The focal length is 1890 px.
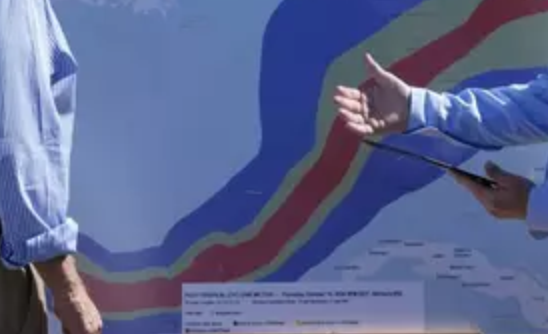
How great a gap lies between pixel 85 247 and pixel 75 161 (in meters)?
0.23

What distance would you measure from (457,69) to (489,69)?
0.08m

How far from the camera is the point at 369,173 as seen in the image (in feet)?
16.3

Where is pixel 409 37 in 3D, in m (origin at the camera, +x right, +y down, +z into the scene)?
(0.35, -0.34, 4.96)

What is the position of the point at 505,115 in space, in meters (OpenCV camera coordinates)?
(0.56, -0.13, 4.68)

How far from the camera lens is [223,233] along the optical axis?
493cm

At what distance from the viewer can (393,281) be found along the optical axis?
494 cm

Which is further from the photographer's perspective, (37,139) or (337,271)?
(337,271)

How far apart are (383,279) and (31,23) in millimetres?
1732

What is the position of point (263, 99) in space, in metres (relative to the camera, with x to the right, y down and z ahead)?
(-0.03, -0.18, 4.95)

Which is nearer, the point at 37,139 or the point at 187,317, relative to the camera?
the point at 37,139

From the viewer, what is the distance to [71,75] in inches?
142

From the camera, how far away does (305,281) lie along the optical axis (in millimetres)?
4924

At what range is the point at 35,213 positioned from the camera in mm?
3403

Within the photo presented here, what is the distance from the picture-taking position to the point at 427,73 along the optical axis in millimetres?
4960

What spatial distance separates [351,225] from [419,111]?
17.8 inches

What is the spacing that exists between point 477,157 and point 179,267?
0.82 m

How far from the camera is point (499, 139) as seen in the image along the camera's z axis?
4.69 metres

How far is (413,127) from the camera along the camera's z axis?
4.65 meters

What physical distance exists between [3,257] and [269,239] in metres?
1.54

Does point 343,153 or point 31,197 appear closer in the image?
point 31,197
